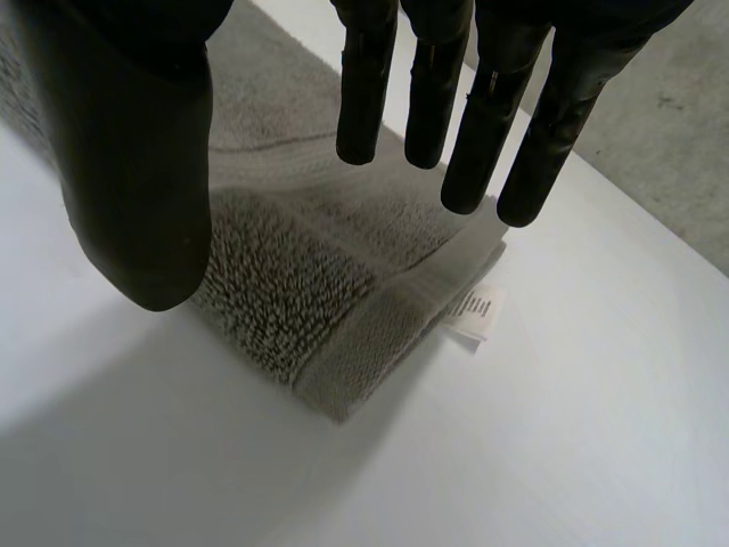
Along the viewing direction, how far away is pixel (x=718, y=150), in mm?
~530 mm

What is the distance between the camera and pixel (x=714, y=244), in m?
~0.568 m

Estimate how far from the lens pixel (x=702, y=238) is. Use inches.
~22.5 in

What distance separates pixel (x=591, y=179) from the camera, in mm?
~554 mm

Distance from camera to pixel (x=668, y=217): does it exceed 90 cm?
No

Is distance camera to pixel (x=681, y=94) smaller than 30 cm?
No

